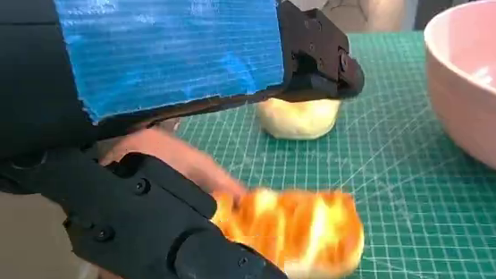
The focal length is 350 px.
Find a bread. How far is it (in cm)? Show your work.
Position in the image: (289, 121)
Opposite edges: (258, 118), (335, 119)
Apparent size = √((335 − 258)² + (119 − 118)²) = 77 px
Actual size ≈ 7.2 cm
Depth = focal length × actual size ÷ apparent size = 350 × 7.2 ÷ 77 = 32.7 cm
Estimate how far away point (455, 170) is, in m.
0.289
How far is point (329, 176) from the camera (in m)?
0.294
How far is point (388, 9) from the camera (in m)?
2.224
